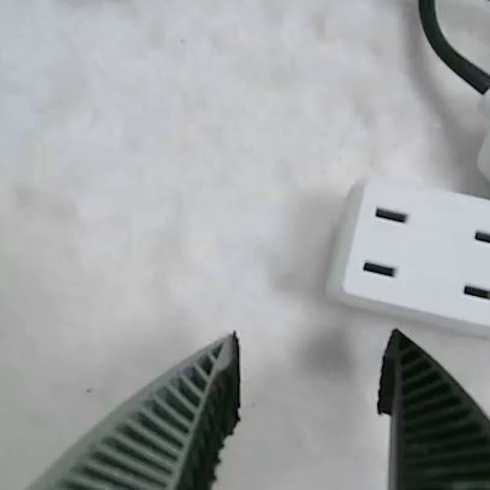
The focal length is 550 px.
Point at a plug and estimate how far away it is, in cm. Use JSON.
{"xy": [457, 261], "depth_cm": 11.8}
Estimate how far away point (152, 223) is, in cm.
15.2
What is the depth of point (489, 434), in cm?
9.2
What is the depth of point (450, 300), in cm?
11.7
